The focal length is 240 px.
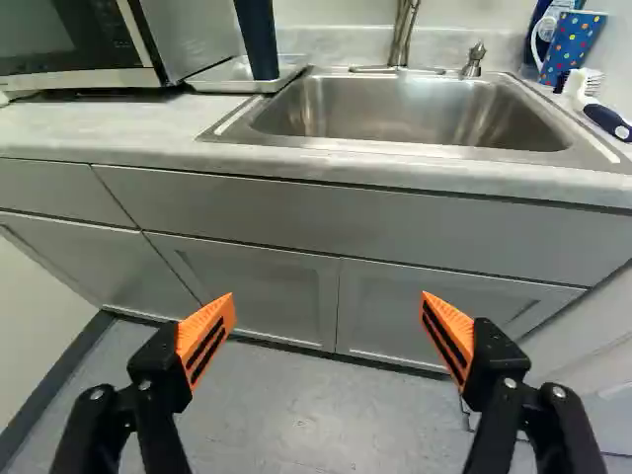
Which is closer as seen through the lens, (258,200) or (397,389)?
(258,200)

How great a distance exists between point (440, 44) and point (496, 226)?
58.1 cm

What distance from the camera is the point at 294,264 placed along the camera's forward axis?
49.7cm

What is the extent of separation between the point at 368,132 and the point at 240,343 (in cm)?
91.8

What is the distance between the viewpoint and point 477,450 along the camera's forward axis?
0.264 feet

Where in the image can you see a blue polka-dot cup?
(573,40)

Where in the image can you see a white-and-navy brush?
[602,118]

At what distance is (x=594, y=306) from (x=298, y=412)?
2.780 feet

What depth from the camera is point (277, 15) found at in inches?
25.69

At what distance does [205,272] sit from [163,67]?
1.437 ft

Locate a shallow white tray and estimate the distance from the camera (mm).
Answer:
(212, 78), 527 mm

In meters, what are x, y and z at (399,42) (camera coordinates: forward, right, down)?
(0.578, 0.186, -0.509)

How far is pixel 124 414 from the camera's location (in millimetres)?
101

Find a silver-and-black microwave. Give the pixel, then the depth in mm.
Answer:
(193,40), 520 mm

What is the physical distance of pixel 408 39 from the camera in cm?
57.4

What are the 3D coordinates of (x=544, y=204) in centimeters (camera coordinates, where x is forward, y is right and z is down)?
(31.1, 29.5, -5.6)

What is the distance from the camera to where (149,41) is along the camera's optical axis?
424 millimetres

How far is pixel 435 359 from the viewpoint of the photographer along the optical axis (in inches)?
30.41

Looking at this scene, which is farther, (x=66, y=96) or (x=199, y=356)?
(x=66, y=96)

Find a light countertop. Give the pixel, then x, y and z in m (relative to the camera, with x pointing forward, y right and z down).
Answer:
(100,133), at (0.407, -0.398, -0.201)

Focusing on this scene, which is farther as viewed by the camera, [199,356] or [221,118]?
[221,118]

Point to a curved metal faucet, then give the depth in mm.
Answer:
[404,34], 568 mm

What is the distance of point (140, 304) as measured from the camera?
83.3 cm
